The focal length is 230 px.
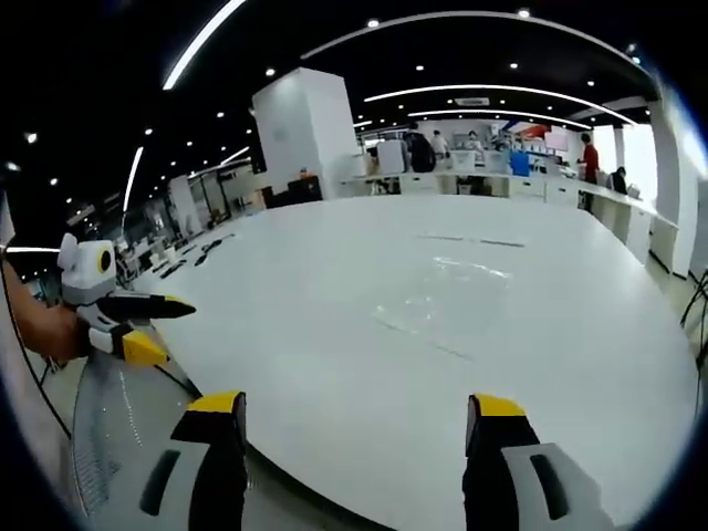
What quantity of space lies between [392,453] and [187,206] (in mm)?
6227

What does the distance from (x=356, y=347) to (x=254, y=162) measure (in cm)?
390.4

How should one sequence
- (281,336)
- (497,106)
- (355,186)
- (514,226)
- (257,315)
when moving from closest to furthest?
1. (281,336)
2. (257,315)
3. (514,226)
4. (355,186)
5. (497,106)

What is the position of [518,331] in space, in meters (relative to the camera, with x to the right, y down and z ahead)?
(0.216, 0.063, 0.251)

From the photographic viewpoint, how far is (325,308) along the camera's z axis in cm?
38.3

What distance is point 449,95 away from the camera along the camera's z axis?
4.103 meters

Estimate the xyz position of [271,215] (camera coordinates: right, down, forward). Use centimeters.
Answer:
(-53.1, -43.8, 137.4)

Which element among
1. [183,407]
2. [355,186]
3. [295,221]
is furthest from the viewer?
[355,186]

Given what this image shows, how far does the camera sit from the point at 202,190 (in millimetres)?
4676

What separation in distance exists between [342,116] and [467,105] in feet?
13.586

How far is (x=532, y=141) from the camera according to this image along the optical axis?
3.803 meters

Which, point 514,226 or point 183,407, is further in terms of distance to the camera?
point 514,226

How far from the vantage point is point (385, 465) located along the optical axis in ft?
0.512

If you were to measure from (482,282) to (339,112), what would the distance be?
343.3cm

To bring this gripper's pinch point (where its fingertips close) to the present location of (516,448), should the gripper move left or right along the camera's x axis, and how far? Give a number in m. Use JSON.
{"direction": "right", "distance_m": 0.044}

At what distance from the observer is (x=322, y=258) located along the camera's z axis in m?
0.577

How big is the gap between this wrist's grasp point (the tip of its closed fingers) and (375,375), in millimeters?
130

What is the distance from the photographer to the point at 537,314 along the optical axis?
26.5cm

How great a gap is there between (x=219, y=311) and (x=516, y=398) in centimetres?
52.5

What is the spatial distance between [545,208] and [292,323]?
3.382 feet

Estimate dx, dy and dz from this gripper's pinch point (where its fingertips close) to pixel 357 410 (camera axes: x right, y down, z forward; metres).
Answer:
(-0.009, 0.073, 0.084)

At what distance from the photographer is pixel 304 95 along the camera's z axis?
2.197m

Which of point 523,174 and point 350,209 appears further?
point 523,174

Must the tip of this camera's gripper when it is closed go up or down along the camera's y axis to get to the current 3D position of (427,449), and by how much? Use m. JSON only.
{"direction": "down", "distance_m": 0.090}

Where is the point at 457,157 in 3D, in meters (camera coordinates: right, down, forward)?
(1.070, -1.327, 2.024)

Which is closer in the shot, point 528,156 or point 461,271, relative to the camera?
point 461,271

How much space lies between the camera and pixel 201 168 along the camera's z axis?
4.459 metres
